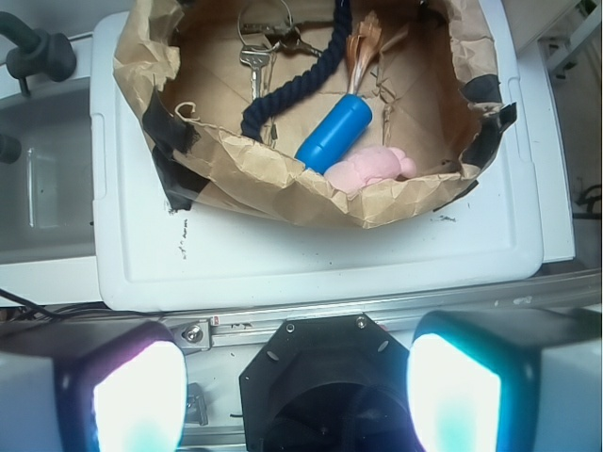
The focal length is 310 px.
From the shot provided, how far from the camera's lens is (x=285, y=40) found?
0.274 m

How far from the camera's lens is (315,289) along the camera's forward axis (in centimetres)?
26.8

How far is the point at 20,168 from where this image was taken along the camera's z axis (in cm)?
28.2

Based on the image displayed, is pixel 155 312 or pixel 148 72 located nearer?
pixel 148 72

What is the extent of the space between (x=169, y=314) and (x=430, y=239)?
0.781 feet

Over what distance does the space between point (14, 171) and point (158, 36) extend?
216 mm

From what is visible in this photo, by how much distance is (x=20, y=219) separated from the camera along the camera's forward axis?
10.99 inches

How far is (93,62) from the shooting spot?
0.920 feet

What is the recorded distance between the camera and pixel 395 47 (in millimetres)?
272

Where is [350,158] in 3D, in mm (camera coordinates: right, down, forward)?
(53, -59, 256)

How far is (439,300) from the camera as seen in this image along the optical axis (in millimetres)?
267

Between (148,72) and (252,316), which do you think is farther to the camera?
(252,316)

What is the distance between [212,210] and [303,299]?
111mm

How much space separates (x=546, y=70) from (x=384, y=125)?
7.08 inches

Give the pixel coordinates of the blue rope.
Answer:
(301,88)

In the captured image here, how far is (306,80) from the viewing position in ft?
0.870

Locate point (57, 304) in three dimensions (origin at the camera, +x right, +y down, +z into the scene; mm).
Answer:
(-212, 69, 274)

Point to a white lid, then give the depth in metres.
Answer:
(311, 254), 0.269 metres
